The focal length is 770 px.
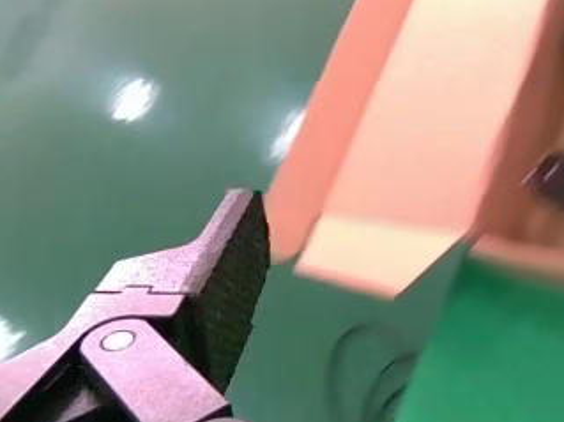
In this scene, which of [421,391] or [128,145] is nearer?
[421,391]

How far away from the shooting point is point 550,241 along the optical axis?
448 millimetres

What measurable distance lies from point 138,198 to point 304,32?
54.4 centimetres

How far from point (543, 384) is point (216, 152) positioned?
4.630 feet

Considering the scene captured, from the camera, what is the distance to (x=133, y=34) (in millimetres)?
2183

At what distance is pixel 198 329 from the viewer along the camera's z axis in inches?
5.04

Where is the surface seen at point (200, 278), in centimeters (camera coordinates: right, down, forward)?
(-1.2, 1.1, 13.1)

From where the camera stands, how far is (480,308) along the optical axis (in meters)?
0.467

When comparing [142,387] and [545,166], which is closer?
[142,387]

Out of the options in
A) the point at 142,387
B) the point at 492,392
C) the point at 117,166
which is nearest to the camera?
the point at 142,387

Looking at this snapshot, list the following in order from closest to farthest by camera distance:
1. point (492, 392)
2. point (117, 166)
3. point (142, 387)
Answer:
point (142, 387), point (492, 392), point (117, 166)

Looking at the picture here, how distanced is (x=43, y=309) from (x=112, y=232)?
24.2 cm

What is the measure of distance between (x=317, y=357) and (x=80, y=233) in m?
0.823

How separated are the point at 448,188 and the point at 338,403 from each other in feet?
2.999

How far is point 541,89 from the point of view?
0.454m

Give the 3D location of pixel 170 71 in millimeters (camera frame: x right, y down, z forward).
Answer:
(-263, -349, 2013)

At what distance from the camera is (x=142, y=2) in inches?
87.46

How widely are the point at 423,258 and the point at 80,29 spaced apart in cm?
208.6

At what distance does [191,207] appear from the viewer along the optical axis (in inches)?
69.60

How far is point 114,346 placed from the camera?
0.374 ft

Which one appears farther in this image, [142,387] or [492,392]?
[492,392]

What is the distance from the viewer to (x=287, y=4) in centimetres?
183.1

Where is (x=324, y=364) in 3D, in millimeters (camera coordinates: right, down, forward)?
(78, 266, 1368)
